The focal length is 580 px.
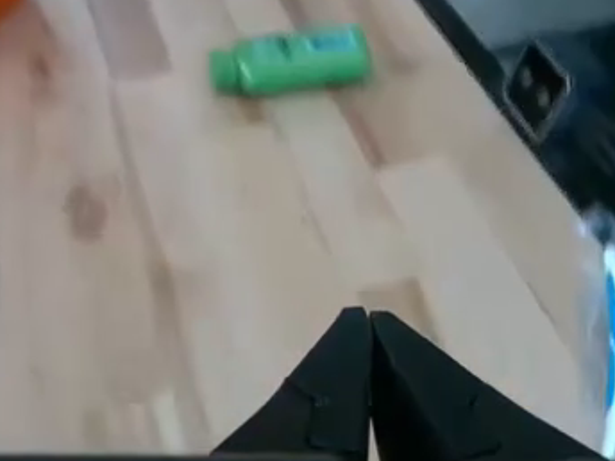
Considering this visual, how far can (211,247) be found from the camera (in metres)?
0.30

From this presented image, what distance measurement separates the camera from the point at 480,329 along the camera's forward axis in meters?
0.28

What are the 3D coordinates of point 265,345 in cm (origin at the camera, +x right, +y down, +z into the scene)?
(-2.0, 5.4, 27.1)

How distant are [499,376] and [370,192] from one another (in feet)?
0.40

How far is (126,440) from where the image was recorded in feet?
0.80

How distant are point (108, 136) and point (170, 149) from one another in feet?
0.13

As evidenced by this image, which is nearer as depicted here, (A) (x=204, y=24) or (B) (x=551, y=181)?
(B) (x=551, y=181)

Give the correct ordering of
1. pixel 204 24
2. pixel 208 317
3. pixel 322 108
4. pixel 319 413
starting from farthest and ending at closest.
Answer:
pixel 204 24 → pixel 322 108 → pixel 208 317 → pixel 319 413

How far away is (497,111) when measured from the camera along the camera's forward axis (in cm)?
36.7

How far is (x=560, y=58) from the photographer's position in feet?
1.02

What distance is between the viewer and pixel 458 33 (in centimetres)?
41.6

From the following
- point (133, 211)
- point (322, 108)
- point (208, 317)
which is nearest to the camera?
point (208, 317)

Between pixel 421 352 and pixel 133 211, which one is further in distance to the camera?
pixel 133 211

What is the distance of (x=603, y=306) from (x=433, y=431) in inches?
10.17

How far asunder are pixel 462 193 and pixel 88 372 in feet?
0.71

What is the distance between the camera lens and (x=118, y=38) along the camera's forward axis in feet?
1.34

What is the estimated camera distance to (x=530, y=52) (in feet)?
1.07

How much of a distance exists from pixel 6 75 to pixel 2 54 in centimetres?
2.4

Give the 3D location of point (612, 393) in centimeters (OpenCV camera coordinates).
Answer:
(13.7, 7.4, 25.6)

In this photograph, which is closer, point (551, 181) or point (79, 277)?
point (79, 277)

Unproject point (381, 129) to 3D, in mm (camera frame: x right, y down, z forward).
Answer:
(45, -62, 357)

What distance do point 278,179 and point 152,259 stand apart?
8.4 cm

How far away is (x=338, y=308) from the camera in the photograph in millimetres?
283
